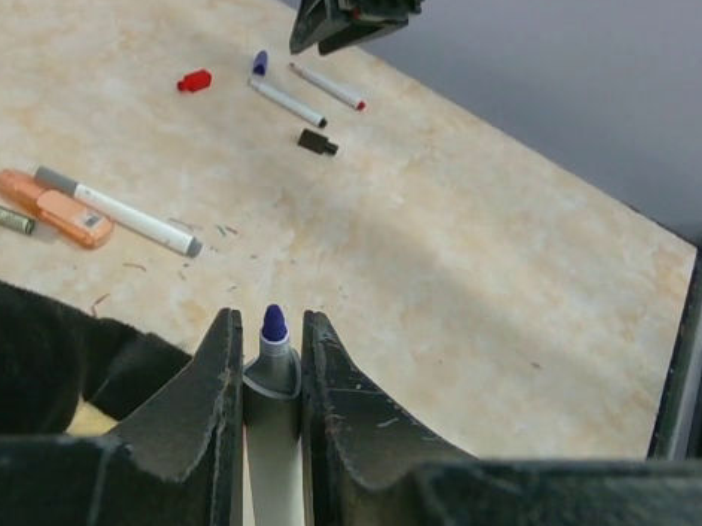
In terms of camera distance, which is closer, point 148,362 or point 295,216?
point 148,362

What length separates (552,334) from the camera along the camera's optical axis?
493 mm

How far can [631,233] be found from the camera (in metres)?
0.637

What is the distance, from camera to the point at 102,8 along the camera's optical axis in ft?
1.956

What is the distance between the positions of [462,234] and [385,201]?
69 millimetres

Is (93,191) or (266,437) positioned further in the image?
(93,191)

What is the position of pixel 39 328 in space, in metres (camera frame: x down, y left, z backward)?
(0.023, 0.110, -0.217)

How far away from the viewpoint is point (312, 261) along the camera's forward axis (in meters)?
0.457

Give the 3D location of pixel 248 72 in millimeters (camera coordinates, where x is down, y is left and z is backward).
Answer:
(-183, 99, -605)

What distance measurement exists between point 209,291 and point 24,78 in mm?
251

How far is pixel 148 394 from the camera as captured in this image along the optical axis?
0.295m

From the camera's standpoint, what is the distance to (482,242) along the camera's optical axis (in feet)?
1.781

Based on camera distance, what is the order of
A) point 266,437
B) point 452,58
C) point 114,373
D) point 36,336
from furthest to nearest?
point 452,58
point 114,373
point 36,336
point 266,437

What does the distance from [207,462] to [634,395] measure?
1.530ft

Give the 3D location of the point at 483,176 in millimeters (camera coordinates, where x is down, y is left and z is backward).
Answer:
(-81, -121, -616)

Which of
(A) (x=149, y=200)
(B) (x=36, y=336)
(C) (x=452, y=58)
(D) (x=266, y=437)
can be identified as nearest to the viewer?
(D) (x=266, y=437)

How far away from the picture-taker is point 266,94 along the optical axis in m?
0.584

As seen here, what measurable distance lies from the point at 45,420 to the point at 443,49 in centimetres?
65.9

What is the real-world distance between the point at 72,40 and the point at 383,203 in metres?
0.311

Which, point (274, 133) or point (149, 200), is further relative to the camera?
point (274, 133)

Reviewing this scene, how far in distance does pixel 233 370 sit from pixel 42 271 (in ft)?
1.012

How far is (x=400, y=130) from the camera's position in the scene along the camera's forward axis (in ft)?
2.046

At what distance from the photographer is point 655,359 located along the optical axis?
0.515 metres
